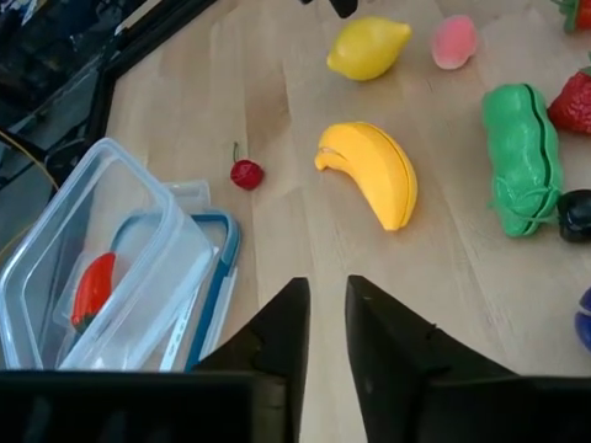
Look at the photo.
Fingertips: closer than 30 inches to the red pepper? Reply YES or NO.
YES
